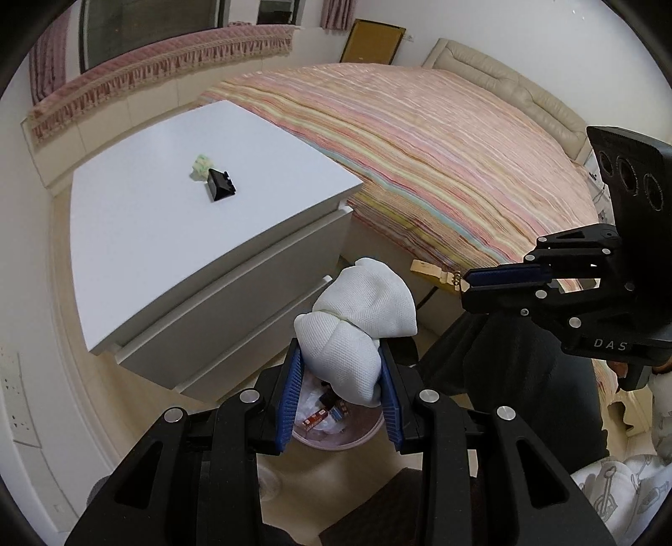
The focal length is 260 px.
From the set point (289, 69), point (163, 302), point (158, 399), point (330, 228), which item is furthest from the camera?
point (289, 69)

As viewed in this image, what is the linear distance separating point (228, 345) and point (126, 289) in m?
0.195

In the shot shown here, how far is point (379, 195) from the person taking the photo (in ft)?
1.589

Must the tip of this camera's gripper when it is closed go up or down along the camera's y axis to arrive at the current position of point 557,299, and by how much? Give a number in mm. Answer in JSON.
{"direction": "up", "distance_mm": 27}

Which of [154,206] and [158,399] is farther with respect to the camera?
[158,399]

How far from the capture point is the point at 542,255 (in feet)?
0.433

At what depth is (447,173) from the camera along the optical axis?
20.06 inches

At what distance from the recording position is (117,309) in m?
0.160

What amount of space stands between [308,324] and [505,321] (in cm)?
23.9

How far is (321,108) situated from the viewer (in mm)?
591

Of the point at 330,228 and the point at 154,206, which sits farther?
the point at 330,228

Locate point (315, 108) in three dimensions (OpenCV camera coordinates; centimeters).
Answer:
(-6.3, -48.5, 58.9)

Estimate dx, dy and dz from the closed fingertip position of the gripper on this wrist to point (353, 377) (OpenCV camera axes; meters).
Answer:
(0.006, 0.002, -0.034)

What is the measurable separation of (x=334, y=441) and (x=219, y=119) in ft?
2.240

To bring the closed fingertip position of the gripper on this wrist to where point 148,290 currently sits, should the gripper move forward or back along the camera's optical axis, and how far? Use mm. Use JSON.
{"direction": "forward", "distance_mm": 46}

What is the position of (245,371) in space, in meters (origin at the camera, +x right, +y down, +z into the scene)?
(-0.197, 0.184, 0.504)

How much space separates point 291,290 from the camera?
38.2 centimetres

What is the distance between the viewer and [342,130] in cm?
54.5

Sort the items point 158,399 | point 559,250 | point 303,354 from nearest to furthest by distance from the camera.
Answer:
point 303,354 → point 559,250 → point 158,399

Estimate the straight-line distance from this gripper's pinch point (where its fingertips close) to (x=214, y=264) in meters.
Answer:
0.147

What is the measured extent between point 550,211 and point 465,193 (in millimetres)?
356

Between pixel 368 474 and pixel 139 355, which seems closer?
pixel 139 355

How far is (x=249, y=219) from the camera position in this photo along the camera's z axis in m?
0.235

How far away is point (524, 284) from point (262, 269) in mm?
247

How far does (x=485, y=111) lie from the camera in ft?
3.369

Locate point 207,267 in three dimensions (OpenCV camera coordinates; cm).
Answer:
(-11.5, -1.6, 20.5)

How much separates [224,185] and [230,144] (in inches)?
4.68
